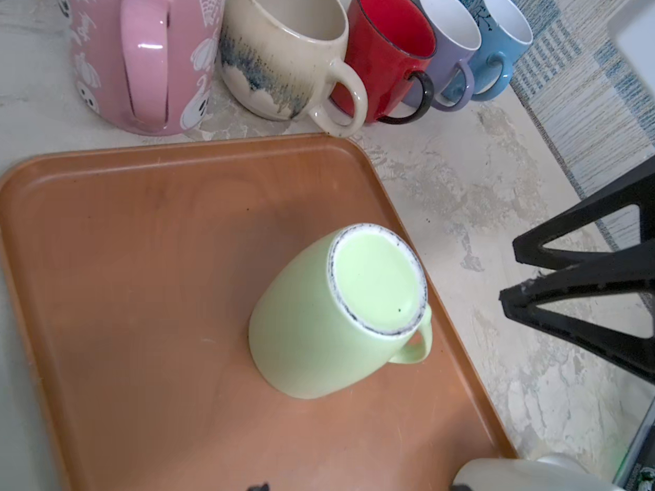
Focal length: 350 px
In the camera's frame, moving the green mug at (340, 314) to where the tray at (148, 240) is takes 0.128m to the left, 0.037m up and 0.069m forward.
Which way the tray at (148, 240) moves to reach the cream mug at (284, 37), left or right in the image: right.
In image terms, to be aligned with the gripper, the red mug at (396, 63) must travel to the left.
